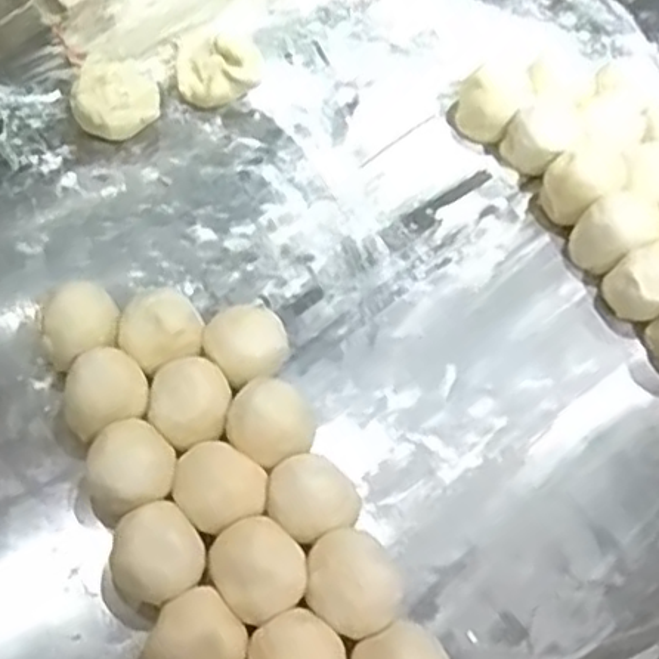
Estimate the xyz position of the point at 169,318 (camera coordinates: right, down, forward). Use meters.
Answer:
(-0.082, -0.006, 0.426)

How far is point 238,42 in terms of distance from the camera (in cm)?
56.5

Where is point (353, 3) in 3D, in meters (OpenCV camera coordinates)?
(0.015, -0.237, 0.631)

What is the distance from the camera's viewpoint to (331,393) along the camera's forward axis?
0.474 m

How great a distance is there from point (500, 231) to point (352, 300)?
0.358ft

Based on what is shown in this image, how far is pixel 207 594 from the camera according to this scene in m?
0.377

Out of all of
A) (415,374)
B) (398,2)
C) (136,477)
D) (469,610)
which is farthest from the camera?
(398,2)

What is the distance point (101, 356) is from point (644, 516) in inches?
11.44

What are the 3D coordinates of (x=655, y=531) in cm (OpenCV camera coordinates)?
(16.0, 10.2, 47.7)

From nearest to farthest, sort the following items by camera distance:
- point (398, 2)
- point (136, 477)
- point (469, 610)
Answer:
point (136, 477)
point (469, 610)
point (398, 2)

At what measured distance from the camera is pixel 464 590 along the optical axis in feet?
1.438

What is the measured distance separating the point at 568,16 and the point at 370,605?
1.542 ft

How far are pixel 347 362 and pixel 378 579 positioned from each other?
5.24 inches

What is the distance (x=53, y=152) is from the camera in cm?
51.8

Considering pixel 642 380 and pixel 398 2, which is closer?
pixel 642 380

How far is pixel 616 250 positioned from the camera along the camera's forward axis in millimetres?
524

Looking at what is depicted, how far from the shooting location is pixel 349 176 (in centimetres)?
55.2

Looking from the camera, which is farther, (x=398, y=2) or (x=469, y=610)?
(x=398, y=2)

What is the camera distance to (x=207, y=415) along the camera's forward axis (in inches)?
16.14

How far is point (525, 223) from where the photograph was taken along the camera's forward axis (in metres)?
0.560

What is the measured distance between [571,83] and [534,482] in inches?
10.45

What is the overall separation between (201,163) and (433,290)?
0.163m

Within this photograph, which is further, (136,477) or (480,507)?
(480,507)
